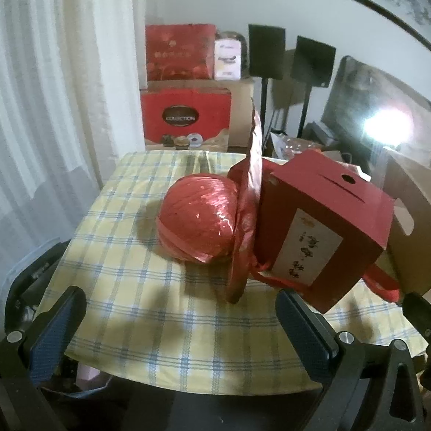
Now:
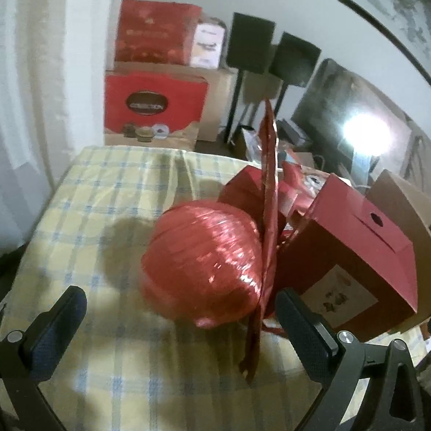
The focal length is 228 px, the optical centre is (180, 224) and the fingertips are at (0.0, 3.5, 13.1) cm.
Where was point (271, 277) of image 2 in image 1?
[251, 224]
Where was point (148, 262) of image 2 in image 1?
[161, 216]
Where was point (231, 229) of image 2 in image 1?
[213, 186]
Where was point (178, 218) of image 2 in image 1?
[180, 183]
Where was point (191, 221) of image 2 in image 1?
[186, 184]
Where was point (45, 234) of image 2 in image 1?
[94, 212]
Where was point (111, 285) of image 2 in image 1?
[141, 243]
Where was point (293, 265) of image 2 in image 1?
[273, 219]
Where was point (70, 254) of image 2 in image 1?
[112, 225]
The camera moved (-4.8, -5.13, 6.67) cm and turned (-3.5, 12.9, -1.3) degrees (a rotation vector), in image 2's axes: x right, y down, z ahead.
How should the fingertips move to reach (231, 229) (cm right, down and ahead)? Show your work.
Same point in image 1: (213, 186)
Lens distortion: small
Corrected for the turn = (213, 186) rotated by (3.5, -12.9, 1.3) degrees = (162, 172)
Disparity in x = 162 - 231 = -69 px
Pixels from centre = 162 - 180 = -18 px
Depth = (focal length × move right - pixels from centre × move ahead) / disparity = (228 × (-4.8) - (-18) × 6.67) / (-69) = (-1094.4 - (-120.06)) / (-69) = -974.34 / (-69) = 14.1 cm
Right of the camera = (x - centre x) × depth / focal length = (231 - 180) × 14.1 / 228 = 3.2 cm
Down from the camera = (y - centre y) × depth / focal length = (229 - 224) × 14.1 / 228 = 0.3 cm
From the fingertips = (right, down, depth) - fingertips = (3.2, 0.3, 14.1) - (0.0, 3.5, 13.1) = (3.2, -3.2, 1.0) cm
Between the fingers? no
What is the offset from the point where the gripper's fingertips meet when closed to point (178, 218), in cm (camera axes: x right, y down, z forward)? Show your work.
Same point in image 1: (180, 183)
Lens distortion: small
Corrected for the turn = (180, 183) rotated by (3.5, -12.9, 1.3) degrees = (129, 167)
Disparity in y = 167 - 218 = -51 px
Pixels from centre = 167 - 224 = -57 px
Depth = (focal length × move down - pixels from centre × move ahead) / disparity = (228 × (-5.13) - (-57) × 6.67) / (-51) = (-1169.64 - (-380.19)) / (-51) = -789.45 / (-51) = 15.5 cm
Right of the camera = (x - centre x) × depth / focal length = (178 - 180) × 15.5 / 228 = -0.1 cm
Down from the camera = (y - centre y) × depth / focal length = (218 - 224) × 15.5 / 228 = -0.4 cm
From the fingertips = (right, down, depth) - fingertips = (-0.1, -0.4, 15.5) - (0.0, 3.5, 13.1) = (-0.1, -3.9, 2.4) cm
Between the fingers? no
